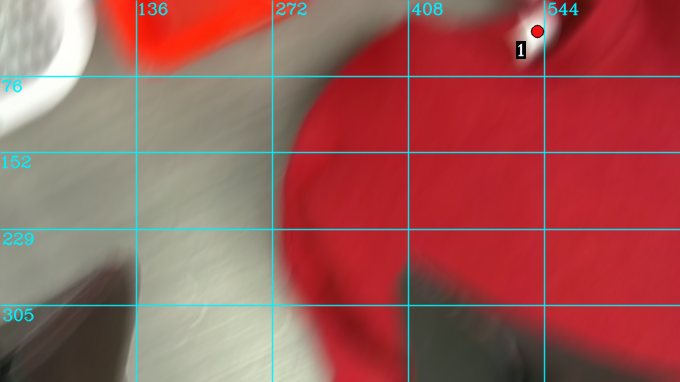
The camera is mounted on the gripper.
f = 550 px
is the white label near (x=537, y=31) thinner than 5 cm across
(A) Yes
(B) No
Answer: A
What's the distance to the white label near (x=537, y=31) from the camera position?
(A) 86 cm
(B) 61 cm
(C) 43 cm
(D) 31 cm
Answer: D
